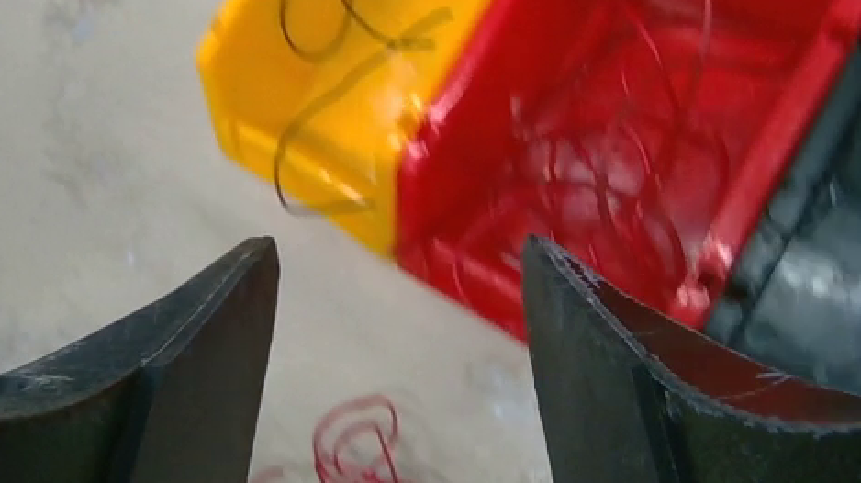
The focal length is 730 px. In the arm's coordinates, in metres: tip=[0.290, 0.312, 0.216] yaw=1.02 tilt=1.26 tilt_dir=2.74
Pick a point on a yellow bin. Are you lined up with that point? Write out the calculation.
Yellow bin: pixel (344, 22)
Going straight down, the gripper lands at: (584, 343)
Gap right in the image: about -0.109 m
Gap up in the image: about 0.172 m
Image right, in the arm's axes = (cos(yaw), sin(yaw)) = (cos(1.02), sin(1.02)) = (0.523, 0.852)
Image up, in the arm's axes = (-sin(yaw), cos(yaw)) = (-0.852, 0.523)
Move = gap right * image right + gap up * image up = -0.109 * (0.523, 0.852) + 0.172 * (-0.852, 0.523) = (-0.204, -0.003) m
New position = tip + move = (0.290, 0.312) + (-0.204, -0.003) = (0.086, 0.309) m
Length of the move = sqrt((-0.204)^2 + (-0.003)^2) = 0.204 m
Lined up (within 0.02 m)? 0.204 >= 0.02, so no
